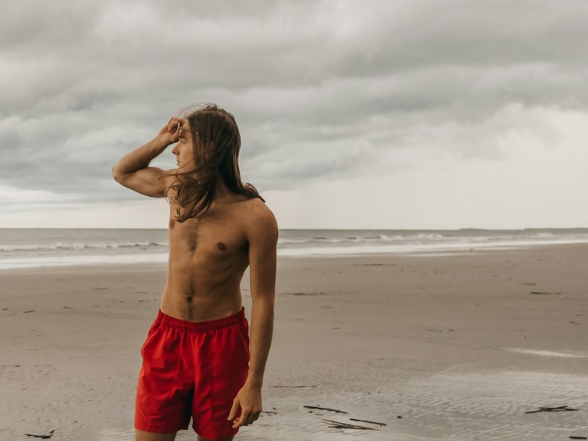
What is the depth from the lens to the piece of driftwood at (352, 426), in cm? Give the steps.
Opposite edges: (328, 422), (375, 429)
True size across the line of sight ≈ 32.6 cm
Apparent size = √((375 − 328)² + (429 − 422)²) = 48 px
Focal length ≈ 800 px
Distance from the camera = focal length × true size / apparent size = 800 × 32.6 / 48 = 543.3 cm
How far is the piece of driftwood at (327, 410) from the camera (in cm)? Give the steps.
Opposite edges: (303, 408), (345, 411)
True size across the line of sight ≈ 31.8 cm
Apparent size = √((345 − 303)² + (411 − 408)²) = 42 px
Distance from the camera = focal length × true size / apparent size = 800 × 31.8 / 42 = 605.7 cm
